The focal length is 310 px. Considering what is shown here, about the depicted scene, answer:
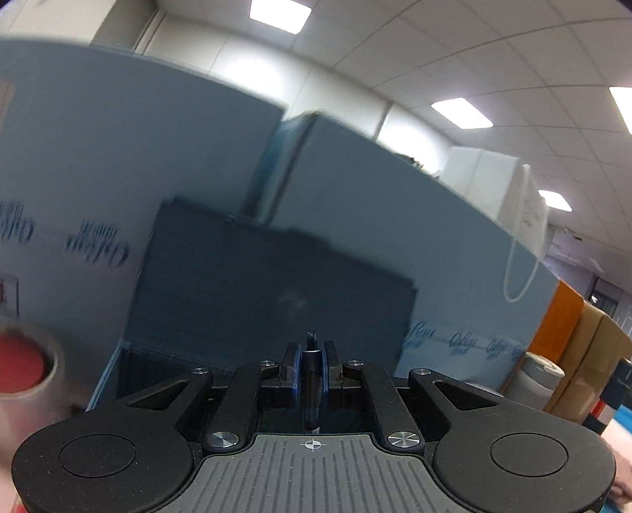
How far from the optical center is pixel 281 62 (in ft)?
10.732

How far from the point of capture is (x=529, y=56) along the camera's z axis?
144.9cm

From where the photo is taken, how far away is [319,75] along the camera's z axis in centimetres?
341.2

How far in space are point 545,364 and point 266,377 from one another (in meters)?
0.461

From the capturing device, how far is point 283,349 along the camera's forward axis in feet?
0.644

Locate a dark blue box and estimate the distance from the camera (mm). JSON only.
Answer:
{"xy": [272, 287], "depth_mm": 194}

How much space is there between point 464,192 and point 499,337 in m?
0.190

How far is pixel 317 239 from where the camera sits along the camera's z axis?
207 mm

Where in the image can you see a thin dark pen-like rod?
[312,372]

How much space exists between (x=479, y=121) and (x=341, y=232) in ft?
11.980

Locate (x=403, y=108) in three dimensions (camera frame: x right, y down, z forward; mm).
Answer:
(1178, -2026, 3736)

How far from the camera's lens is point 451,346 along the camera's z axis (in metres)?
0.300

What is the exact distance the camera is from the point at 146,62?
151mm

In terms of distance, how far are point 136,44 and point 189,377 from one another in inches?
161.34

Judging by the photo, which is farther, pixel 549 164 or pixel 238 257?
pixel 549 164

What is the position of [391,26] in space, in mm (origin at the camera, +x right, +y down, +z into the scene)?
(634, -1955, 2017)

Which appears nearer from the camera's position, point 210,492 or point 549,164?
point 210,492

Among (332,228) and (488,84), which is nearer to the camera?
(332,228)

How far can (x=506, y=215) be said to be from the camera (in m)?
0.293
